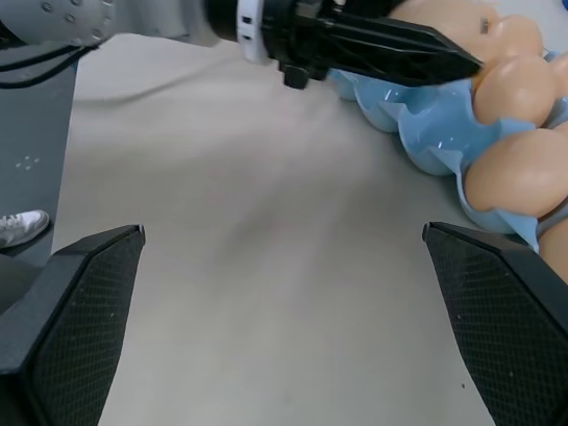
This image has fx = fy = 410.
In this photo, does the point at (78, 335) lie less than 20 cm from the point the shot was taken from?
Answer: yes
what's the real distance the point at (316, 237) to the light blue egg carton at (427, 138)
Answer in cm. Round it.
Answer: about 9 cm
Taking the point at (549, 335) as the reference, how far behind it is the point at (312, 172) in depth? Answer in cm. Round it.
Answer: about 20 cm
